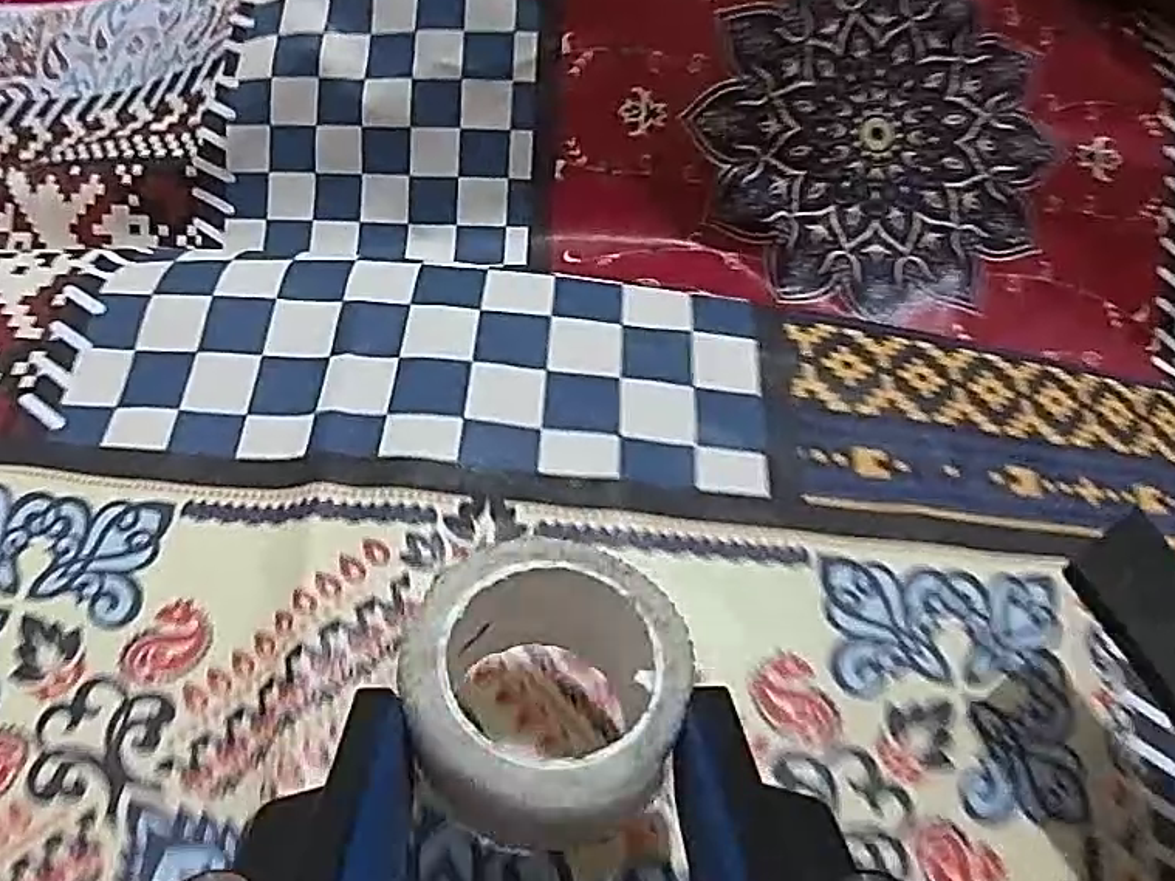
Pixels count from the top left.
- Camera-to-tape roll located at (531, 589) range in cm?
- roughly 12.4 centimetres
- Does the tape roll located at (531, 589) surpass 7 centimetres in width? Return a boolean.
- false
